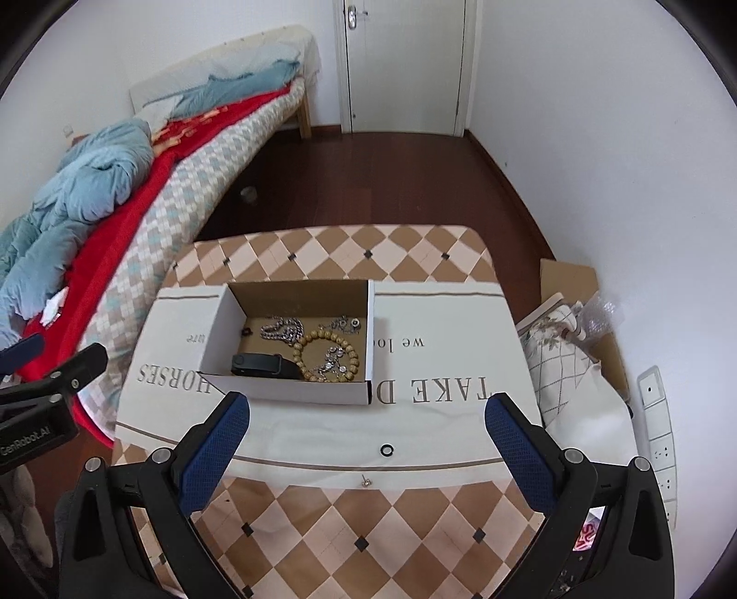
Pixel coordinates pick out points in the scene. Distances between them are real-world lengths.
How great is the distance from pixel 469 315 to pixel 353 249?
20.1 centimetres

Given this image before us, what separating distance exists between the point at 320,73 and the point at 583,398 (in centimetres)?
224.0

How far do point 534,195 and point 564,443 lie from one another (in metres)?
1.051

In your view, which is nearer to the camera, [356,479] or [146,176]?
[356,479]

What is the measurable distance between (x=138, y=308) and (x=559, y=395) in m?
0.908

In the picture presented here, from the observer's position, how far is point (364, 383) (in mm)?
247

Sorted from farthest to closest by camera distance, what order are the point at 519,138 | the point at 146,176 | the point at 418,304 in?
the point at 519,138
the point at 146,176
the point at 418,304

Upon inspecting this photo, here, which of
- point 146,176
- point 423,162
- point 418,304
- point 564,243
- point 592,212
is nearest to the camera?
point 418,304

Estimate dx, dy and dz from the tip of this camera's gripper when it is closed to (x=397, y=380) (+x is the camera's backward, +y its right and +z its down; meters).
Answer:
(-0.186, 0.034, 0.039)

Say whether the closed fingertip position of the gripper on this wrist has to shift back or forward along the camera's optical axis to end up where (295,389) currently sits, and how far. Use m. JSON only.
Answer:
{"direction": "forward", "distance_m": 0.133}

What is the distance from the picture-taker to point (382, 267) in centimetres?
41.4

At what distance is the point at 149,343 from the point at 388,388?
1.203 ft

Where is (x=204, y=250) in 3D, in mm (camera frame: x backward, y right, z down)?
(-457, -299, -117)

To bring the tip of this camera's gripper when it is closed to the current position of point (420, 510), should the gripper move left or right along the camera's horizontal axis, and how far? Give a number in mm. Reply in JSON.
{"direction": "right", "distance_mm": 53}

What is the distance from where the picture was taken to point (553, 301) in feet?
2.059

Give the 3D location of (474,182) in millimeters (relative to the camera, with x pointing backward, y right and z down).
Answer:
(-1389, 603, -731)

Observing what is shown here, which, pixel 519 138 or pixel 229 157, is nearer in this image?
pixel 229 157

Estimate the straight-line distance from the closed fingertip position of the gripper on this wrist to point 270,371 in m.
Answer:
0.178

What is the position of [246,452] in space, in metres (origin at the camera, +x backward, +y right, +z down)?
(-0.268, -0.133, 0.154)

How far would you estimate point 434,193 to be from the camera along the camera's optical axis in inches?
51.66

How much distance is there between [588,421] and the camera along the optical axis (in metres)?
0.469

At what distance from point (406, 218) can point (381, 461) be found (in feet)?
3.579

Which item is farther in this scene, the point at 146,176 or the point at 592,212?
the point at 592,212

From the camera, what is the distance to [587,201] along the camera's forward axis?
684mm

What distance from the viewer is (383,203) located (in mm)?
1253

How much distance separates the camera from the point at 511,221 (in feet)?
3.909

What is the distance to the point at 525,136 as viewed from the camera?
998 mm
